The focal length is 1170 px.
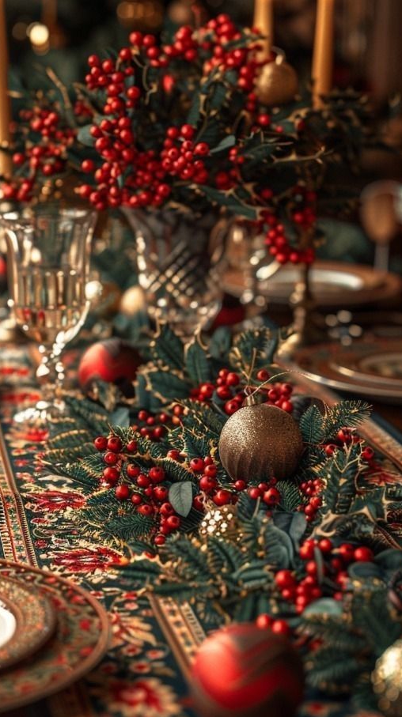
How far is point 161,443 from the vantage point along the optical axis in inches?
43.4

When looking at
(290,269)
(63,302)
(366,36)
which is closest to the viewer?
(63,302)

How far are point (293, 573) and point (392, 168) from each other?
14.2 feet

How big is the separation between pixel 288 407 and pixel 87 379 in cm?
35

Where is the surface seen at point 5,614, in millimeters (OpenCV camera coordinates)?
(-131, 172, 781)

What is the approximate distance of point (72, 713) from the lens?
0.69 m

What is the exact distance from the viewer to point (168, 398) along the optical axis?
48.4 inches

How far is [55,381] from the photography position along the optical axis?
1.37 m

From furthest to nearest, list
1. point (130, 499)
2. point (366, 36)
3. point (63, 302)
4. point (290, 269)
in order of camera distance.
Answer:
point (366, 36)
point (290, 269)
point (63, 302)
point (130, 499)

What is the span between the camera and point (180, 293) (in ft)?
4.97

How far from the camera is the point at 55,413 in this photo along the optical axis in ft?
4.34

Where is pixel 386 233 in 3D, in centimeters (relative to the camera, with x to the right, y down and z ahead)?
(37, -25, 232)

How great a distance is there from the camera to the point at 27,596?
80cm

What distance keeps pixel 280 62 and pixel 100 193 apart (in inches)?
11.7

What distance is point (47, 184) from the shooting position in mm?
1505

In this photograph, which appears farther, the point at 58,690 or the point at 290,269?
the point at 290,269

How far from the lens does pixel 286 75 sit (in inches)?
57.6

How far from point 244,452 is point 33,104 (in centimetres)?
72

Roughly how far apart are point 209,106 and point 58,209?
9.9 inches

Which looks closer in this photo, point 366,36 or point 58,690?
point 58,690

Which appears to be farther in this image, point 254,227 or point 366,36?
point 366,36

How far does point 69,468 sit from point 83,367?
313mm

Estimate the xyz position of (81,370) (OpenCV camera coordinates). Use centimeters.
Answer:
(-14, 1, 138)
